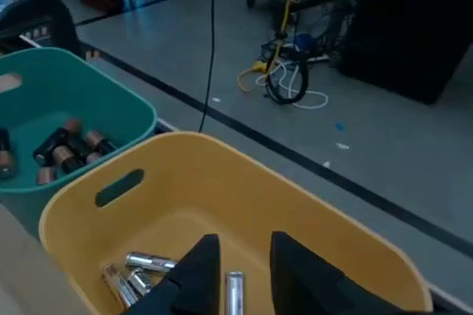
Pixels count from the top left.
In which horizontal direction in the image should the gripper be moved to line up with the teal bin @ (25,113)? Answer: left
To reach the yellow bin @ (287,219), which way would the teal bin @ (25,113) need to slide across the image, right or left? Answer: right
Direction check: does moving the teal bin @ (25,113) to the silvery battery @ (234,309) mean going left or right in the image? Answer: right
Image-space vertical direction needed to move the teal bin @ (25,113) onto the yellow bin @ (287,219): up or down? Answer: down
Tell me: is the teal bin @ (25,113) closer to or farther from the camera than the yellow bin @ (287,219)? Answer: farther
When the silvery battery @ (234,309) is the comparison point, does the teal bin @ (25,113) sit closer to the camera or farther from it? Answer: farther
